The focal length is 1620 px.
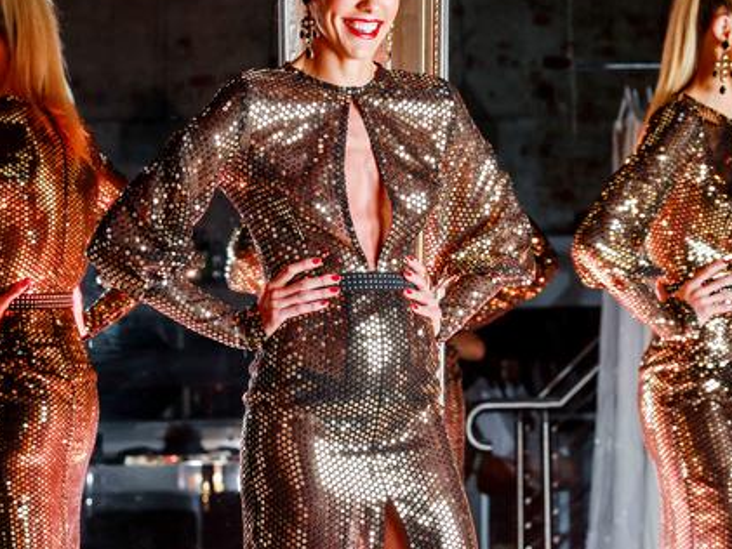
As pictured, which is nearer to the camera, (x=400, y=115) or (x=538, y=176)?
(x=400, y=115)

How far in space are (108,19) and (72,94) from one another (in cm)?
20

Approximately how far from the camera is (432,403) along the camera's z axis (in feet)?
10.2

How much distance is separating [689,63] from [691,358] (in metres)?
0.72

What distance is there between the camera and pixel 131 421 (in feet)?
12.8

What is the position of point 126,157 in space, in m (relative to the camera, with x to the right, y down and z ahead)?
(-0.57, -0.28, 3.83)

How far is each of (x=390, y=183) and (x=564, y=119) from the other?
53.3 inches

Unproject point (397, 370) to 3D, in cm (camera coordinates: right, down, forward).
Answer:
(6, 18, 304)

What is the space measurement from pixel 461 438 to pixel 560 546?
478mm

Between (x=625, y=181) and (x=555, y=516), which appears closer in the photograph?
(x=625, y=181)

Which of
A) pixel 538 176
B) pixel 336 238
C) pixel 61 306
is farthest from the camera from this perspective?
pixel 538 176

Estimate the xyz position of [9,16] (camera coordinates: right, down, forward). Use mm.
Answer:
(-795, -576, 3616)

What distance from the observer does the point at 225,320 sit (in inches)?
124

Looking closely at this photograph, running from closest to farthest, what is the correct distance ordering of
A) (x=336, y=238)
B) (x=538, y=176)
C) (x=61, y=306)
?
(x=336, y=238) < (x=61, y=306) < (x=538, y=176)

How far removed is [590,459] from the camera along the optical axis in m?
4.50

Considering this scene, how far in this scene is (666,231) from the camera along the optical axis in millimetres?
3889

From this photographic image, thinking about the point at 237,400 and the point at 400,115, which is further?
the point at 237,400

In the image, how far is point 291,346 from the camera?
3.05 meters

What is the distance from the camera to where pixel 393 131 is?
125 inches

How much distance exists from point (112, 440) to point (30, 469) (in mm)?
331

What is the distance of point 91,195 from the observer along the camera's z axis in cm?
364

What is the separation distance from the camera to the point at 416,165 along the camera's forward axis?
10.4 feet

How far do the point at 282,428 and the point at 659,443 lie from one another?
1.24m
